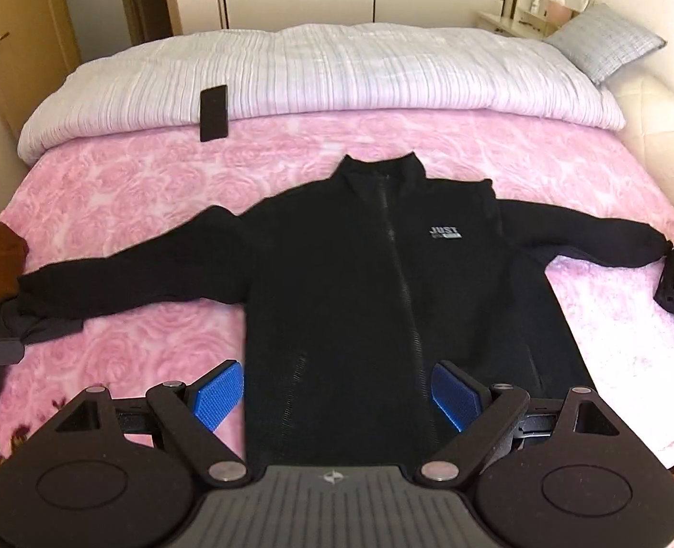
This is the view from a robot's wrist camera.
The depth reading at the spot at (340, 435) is 37.9 cm.
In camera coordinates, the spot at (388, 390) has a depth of 40.9 cm.
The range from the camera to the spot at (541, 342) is 42.8 cm.
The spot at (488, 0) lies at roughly 151.1 cm from the camera.
